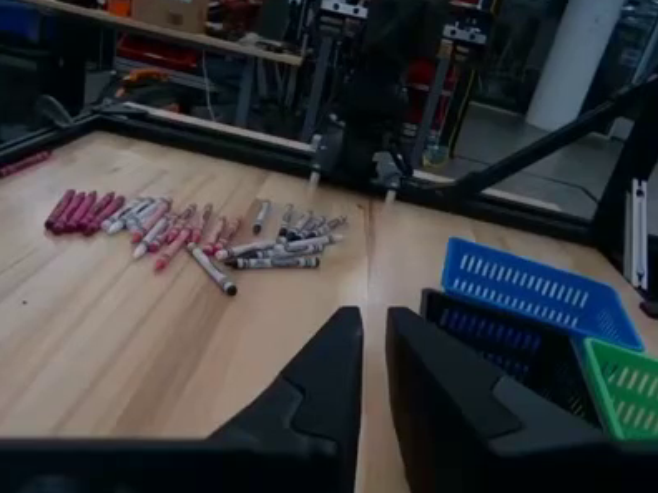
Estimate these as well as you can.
Taking the spot at (270, 407) as the closer one, how much farther is the spot at (138, 95) (inches)? -> 82.2 inches.
Taking the spot at (326, 264) as the closer one, how much farther is the spot at (274, 213) (inches)? -> 3.5 inches.
Taking the spot at (371, 112) as the closer one, how much farther is the spot at (143, 20) (inches)? -> 75.3 inches.
Along the viewing direction, how far away is the spot at (73, 138) (inches)? -> 26.8 inches.
